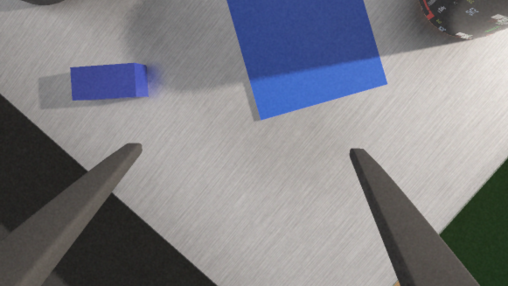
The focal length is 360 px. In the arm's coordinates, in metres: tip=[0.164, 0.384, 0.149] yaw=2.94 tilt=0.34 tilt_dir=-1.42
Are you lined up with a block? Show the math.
Block: at (109, 81)
Going straight down, the gripper lands at: (271, 133)
Gap right in the image ≈ -0.121 m
Gap up in the image ≈ 0.037 m
Image right, in the arm's axes = (cos(yaw), sin(yaw)) = (cos(2.94), sin(2.94)) = (-0.980, 0.200)
Image up, in the arm's axes = (-sin(yaw), cos(yaw)) = (-0.200, -0.980)
Move = gap right × image right + gap up × image up = -0.121 × (-0.980, 0.200) + 0.037 × (-0.200, -0.980) = (0.111, -0.060) m
Goal = tip + move = (0.164, 0.384) + (0.111, -0.060) = (0.275, 0.324) m
Distance to move = √(0.111² + (-0.060)²) = 0.126 m
Lined up (within 0.02 m)? 0.126 ≥ 0.02, so no
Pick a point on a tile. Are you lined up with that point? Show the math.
Tile: at (306, 39)
Going straight down, the gripper lands at: (271, 133)
Gap right in the image ≈ 0.026 m
Gap up in the image ≈ 0.072 m
Image right, in the arm's axes = (cos(yaw), sin(yaw)) = (cos(2.94), sin(2.94)) = (-0.980, 0.200)
Image up, in the arm's axes = (-sin(yaw), cos(yaw)) = (-0.200, -0.980)
Move = gap right × image right + gap up × image up = 0.026 × (-0.980, 0.200) + 0.072 × (-0.200, -0.980) = (-0.040, -0.065) m
Goal = tip + move = (0.164, 0.384) + (-0.040, -0.065) = (0.124, 0.319) m
Distance to move = √((-0.040)² + (-0.065)²) = 0.076 m
Lined up (within 0.02 m)? 0.076 ≥ 0.02, so no
